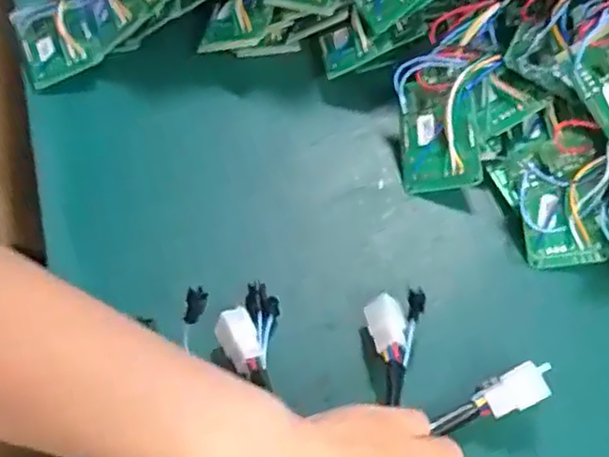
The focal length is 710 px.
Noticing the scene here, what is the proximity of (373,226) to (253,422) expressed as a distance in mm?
212

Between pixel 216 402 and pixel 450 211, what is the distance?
24.2cm

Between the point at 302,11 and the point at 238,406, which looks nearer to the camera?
the point at 238,406

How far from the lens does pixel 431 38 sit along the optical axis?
48.1 centimetres

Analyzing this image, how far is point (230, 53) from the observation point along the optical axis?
51.3 centimetres

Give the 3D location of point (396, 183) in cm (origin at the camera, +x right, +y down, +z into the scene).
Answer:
(5.9, -2.9, 45.4)

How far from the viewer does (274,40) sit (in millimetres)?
512

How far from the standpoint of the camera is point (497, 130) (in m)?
0.456

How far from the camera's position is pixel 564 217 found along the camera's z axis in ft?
1.377

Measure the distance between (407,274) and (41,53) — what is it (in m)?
0.295

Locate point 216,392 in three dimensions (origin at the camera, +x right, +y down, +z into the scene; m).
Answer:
(-0.030, 0.056, 0.248)

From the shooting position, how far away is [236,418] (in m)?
0.243

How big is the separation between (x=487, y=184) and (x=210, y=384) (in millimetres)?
265

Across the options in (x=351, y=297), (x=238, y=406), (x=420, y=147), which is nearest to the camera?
(x=238, y=406)

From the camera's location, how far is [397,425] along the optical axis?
29.3cm

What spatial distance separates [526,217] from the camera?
1.378 ft

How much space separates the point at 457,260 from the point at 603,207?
0.091m

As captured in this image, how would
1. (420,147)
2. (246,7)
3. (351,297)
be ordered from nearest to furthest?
(351,297)
(420,147)
(246,7)

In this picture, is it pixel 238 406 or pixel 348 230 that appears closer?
pixel 238 406

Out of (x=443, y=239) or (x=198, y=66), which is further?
(x=198, y=66)

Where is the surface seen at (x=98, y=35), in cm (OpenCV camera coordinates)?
(-14.4, -13.6, 50.1)

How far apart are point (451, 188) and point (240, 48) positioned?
185 mm

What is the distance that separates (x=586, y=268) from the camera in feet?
1.371
